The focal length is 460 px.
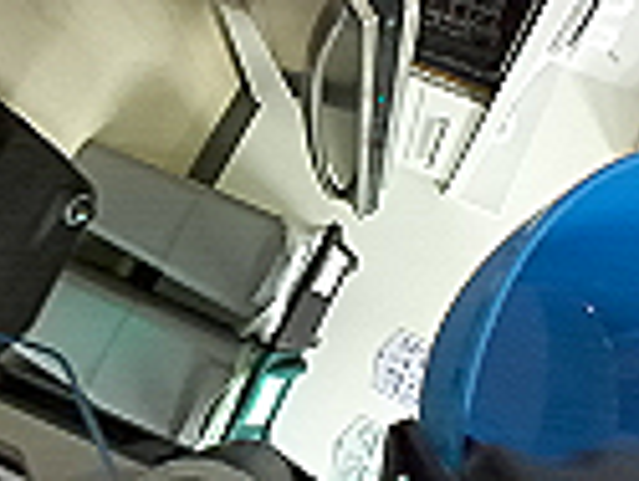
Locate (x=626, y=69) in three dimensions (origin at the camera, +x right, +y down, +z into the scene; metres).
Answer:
(0.911, -0.509, 1.332)

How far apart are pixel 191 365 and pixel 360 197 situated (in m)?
0.471

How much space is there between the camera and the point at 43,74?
0.963 meters

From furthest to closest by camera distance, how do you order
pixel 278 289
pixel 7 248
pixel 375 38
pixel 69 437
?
pixel 278 289 → pixel 7 248 → pixel 375 38 → pixel 69 437

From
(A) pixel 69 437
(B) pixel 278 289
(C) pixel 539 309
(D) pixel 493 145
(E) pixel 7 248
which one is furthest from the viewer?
(D) pixel 493 145

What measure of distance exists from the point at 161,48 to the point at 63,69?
0.298 metres

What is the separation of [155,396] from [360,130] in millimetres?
661

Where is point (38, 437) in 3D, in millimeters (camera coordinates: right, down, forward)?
(-212, 149, 362)

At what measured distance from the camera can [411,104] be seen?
1.218 m

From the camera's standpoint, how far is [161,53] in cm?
123.9

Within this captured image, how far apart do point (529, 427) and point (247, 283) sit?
0.813 metres

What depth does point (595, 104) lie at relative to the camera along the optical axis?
4.682ft

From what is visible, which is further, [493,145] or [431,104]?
[493,145]

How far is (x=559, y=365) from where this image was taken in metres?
0.213

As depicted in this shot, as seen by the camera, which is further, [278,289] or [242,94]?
[242,94]

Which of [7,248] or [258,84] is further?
[258,84]

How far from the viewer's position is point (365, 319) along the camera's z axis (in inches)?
57.09

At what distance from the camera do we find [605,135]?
4.620 feet

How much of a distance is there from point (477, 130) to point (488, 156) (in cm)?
36.7

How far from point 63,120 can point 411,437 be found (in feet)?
3.758

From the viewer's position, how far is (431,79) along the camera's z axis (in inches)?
43.15

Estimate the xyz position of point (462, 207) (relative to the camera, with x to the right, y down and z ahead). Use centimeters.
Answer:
(45.7, -10.6, 145.8)

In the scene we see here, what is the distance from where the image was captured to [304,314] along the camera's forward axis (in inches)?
39.08
